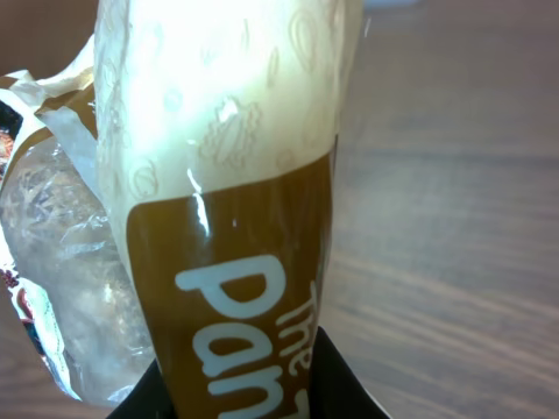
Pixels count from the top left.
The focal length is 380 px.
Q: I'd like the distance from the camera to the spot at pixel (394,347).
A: 27.7cm
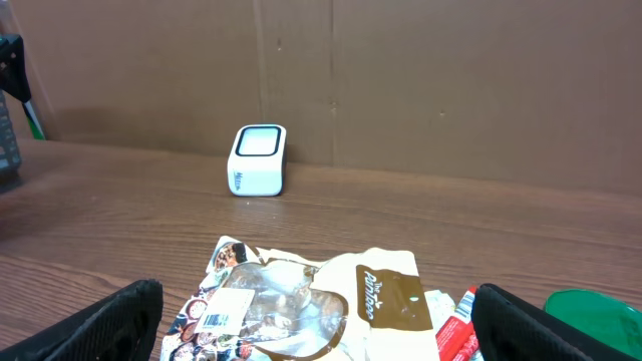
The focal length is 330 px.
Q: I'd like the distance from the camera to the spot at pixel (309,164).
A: 66.8cm
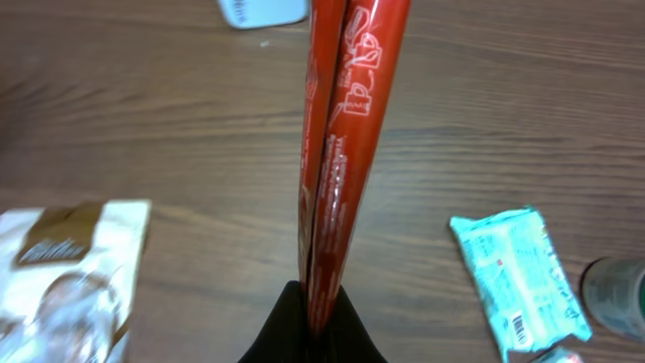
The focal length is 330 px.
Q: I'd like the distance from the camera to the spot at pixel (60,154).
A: 35.2cm
